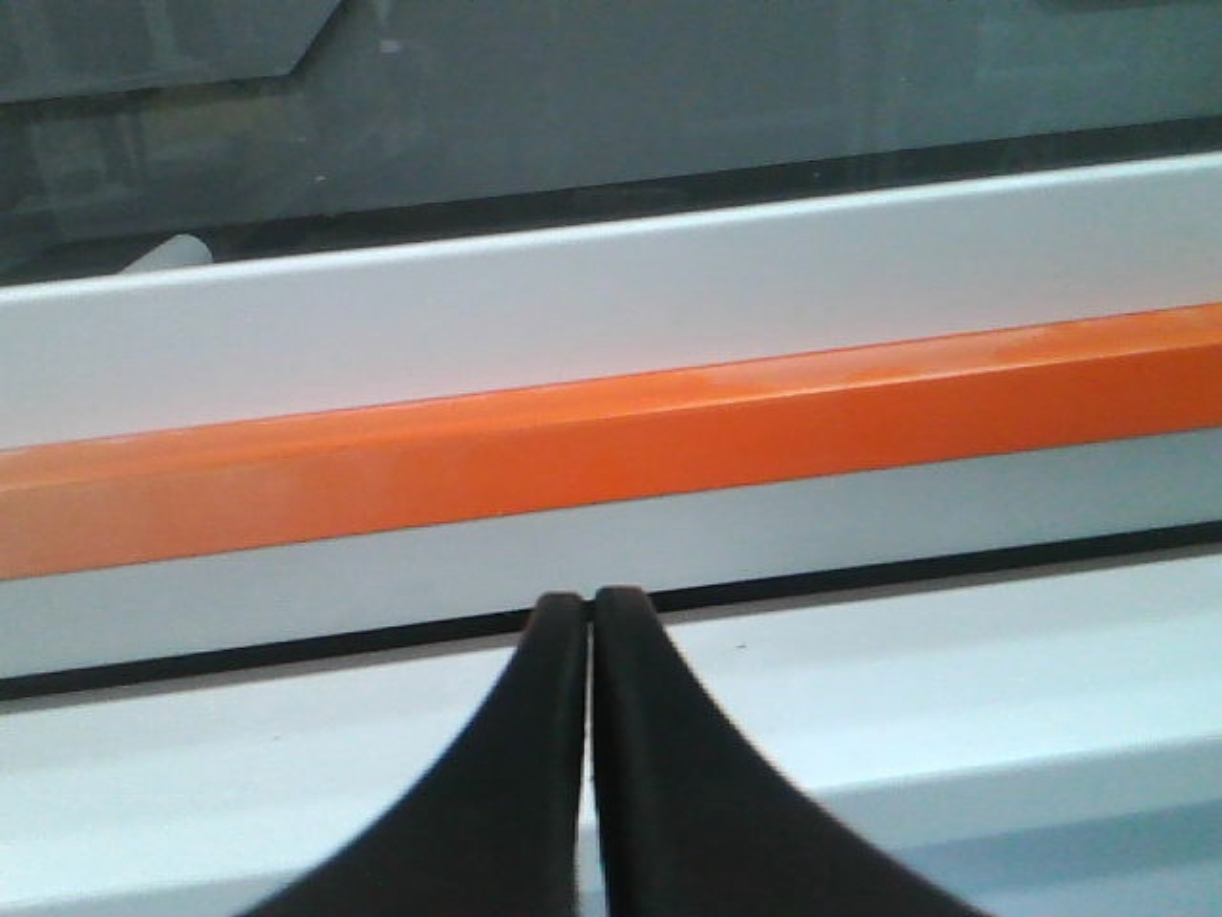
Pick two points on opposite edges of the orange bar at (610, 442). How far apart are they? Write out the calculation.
Physical size ≈ 2.8 cm
Endpoints: (603, 380), (618, 500)
Apparent size = √((618 - 603)² + (500 - 380)²) = 121 px
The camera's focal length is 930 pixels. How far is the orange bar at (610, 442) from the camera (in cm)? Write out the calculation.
Depth = focal length · physical size / apparent size = 930 · 2.8 / 121 = 21.5 cm
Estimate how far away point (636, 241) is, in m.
0.21
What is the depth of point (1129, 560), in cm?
25.4
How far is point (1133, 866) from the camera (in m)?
0.22
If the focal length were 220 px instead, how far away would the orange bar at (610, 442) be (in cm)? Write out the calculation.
Depth = focal length · physical size / apparent size = 220 · 2.8 / 121 = 5.1 cm
